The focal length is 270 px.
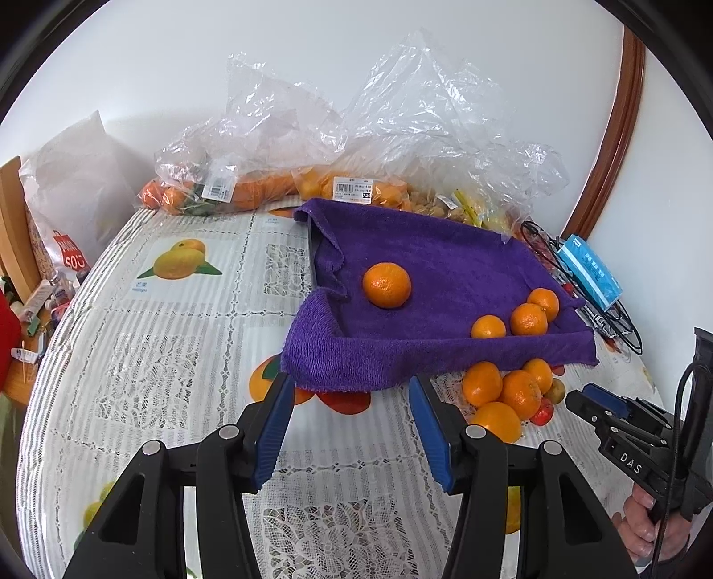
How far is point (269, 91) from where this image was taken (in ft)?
0.660

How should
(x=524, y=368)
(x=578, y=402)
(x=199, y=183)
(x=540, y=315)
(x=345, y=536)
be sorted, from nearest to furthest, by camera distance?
(x=345, y=536)
(x=578, y=402)
(x=524, y=368)
(x=540, y=315)
(x=199, y=183)

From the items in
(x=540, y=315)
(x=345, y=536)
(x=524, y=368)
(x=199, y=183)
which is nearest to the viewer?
(x=345, y=536)

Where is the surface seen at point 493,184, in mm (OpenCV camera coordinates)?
(187, -165, 299)

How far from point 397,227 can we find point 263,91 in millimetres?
226

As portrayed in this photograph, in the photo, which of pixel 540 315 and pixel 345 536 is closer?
pixel 345 536

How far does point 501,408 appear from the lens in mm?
159

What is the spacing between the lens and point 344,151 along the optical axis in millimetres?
243

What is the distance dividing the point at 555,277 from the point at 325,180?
41.4 centimetres

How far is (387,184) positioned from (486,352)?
271mm

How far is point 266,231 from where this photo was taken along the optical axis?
28.5cm

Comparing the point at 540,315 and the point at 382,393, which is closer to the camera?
the point at 382,393

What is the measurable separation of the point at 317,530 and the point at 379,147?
37.7 centimetres

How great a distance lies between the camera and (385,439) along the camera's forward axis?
15.8cm

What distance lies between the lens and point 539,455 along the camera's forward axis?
61mm

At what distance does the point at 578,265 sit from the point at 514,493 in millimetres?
457

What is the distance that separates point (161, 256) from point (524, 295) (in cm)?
43.6

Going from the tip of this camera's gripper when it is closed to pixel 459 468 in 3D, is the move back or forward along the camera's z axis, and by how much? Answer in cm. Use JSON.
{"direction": "back", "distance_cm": 6.4}

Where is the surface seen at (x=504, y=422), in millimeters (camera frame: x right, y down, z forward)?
(103, 76, 153)

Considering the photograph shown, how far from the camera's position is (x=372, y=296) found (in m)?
0.224

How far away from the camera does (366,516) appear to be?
0.120m

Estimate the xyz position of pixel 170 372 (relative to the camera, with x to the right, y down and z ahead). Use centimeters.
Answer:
(-12.2, 4.3, 15.1)

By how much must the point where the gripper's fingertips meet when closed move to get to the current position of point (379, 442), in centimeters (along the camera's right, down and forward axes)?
(1.7, 4.8, 2.6)

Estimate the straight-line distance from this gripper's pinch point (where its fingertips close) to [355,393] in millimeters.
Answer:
53

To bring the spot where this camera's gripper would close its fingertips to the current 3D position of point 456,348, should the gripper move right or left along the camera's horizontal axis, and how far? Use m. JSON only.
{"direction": "right", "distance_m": 0.073}

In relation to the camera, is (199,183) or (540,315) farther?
(199,183)

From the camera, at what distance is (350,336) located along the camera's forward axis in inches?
8.05
